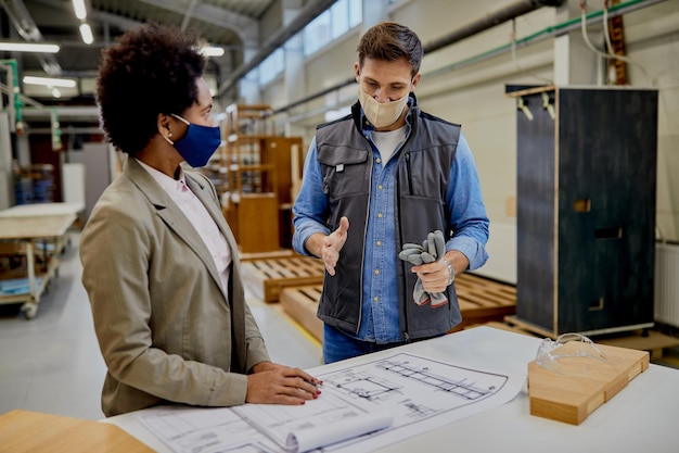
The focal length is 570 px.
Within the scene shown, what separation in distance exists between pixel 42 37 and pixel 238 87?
6.00 m

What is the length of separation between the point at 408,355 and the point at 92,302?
34.7 inches

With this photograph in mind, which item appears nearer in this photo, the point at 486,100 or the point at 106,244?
the point at 106,244

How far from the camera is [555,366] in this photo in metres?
1.42

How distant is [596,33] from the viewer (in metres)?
4.68

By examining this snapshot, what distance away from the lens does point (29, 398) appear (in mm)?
3916

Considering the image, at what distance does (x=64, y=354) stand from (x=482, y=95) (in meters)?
4.94

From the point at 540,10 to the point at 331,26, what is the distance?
21.6ft

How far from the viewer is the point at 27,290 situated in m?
6.25

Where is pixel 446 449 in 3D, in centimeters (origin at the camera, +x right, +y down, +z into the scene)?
(21, 43, 110)

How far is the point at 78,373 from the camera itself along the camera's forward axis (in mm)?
4406

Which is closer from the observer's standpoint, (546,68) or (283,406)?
(283,406)

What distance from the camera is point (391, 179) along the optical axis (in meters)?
1.90

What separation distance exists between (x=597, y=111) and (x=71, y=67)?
18.7 metres

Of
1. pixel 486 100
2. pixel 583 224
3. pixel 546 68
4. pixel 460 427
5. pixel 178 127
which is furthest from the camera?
pixel 486 100

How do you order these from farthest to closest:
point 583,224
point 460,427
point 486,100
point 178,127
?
1. point 486,100
2. point 583,224
3. point 178,127
4. point 460,427

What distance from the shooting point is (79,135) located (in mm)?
21781

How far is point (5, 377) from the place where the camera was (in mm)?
4355

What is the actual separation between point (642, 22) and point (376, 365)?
161 inches

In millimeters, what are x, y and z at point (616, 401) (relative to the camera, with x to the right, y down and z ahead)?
(650, 410, 1329)

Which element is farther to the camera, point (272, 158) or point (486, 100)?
point (272, 158)

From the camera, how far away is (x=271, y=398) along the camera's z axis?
1290mm

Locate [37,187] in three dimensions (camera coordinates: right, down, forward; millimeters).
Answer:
(-6555, -847, 12289)
